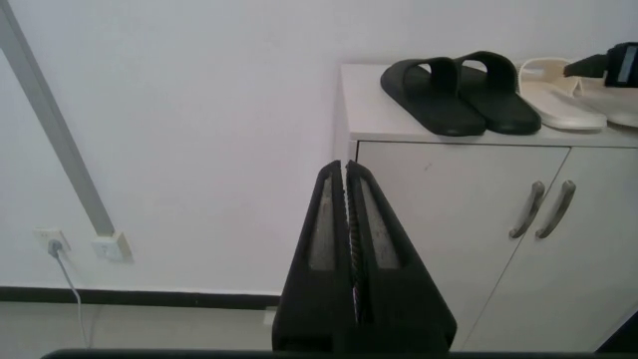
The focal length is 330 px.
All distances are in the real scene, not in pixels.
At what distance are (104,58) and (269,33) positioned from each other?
1.112 feet

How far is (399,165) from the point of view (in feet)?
1.36

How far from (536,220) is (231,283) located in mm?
852

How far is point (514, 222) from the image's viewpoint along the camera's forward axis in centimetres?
48.1

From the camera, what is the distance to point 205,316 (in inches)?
41.62

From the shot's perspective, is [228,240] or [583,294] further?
[228,240]

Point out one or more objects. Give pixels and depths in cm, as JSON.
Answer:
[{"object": "cream slippers", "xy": [563, 96], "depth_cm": 47.6}, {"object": "cabinet", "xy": [371, 116], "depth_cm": 42.8}, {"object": "black slippers", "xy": [459, 92], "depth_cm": 47.4}]

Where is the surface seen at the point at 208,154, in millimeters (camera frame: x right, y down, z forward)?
(-251, -70, 764)

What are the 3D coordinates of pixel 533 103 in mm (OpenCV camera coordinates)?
(310, -114, 448)

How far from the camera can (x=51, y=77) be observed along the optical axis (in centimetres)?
66.5

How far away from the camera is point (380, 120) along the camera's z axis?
16.40 inches

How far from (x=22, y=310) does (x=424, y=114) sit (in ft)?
4.48

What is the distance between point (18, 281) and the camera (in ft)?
3.34

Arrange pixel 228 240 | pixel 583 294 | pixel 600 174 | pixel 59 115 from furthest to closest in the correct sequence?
pixel 228 240 > pixel 59 115 > pixel 583 294 > pixel 600 174

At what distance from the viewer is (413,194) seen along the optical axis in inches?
17.48

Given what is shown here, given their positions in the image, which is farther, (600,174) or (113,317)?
(113,317)

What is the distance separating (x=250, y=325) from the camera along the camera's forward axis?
1044 mm

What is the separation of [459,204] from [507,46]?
0.41 meters
